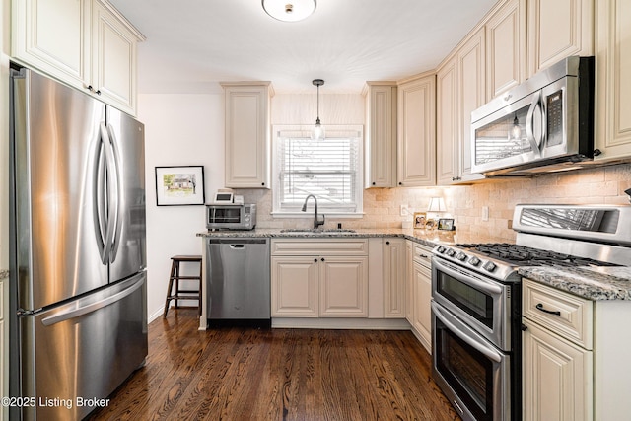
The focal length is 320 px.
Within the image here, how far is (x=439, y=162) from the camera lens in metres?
3.01

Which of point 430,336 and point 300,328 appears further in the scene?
point 300,328

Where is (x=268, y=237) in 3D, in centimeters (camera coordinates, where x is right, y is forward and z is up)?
(-46, 313, -26)

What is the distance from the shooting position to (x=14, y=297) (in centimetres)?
141

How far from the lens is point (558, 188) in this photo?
1.96 m

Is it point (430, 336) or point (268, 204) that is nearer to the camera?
point (430, 336)

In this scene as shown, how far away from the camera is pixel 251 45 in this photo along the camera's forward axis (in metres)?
2.63

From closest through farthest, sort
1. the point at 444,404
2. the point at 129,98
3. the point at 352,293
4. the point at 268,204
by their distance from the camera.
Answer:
the point at 444,404
the point at 129,98
the point at 352,293
the point at 268,204

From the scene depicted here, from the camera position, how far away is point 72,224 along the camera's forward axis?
5.29 feet

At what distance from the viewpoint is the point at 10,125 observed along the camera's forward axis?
1407 mm

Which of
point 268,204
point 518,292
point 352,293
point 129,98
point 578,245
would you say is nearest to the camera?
point 518,292

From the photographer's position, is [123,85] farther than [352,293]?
No

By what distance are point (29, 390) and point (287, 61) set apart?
283 cm

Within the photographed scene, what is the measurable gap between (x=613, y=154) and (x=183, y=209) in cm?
379

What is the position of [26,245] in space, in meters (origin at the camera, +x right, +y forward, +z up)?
(-1.28, 1.41, -0.16)

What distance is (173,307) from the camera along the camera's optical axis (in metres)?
3.82

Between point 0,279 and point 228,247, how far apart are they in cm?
184

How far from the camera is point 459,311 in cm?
179

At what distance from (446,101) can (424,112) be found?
0.31 metres

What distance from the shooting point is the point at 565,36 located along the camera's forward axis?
1537mm

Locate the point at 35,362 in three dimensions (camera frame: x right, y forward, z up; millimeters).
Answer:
(-1263, 1439, -686)

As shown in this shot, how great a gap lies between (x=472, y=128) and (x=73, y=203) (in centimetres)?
247

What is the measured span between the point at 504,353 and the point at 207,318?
2.60 metres
